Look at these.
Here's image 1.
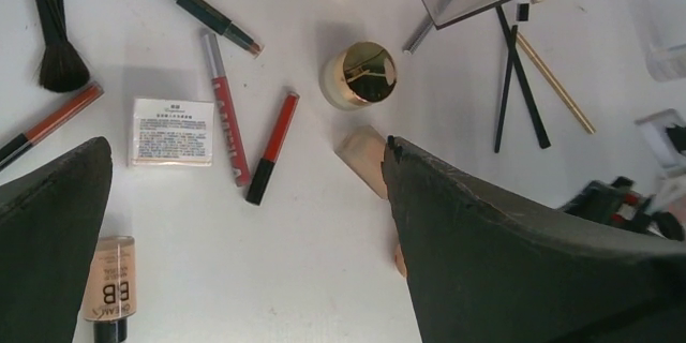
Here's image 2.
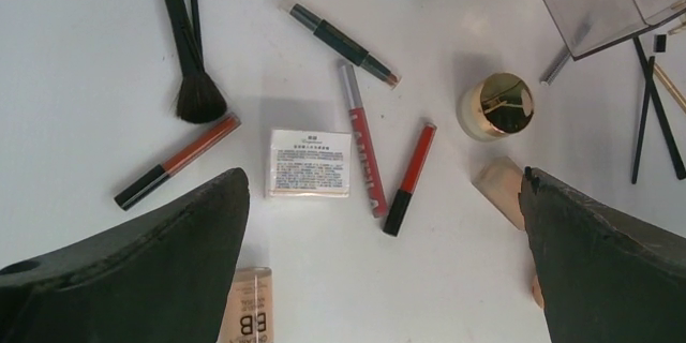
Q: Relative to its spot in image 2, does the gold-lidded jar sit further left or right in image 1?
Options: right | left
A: left
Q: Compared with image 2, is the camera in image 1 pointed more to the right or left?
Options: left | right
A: right
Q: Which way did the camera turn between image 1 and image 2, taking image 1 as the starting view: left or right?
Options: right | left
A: left
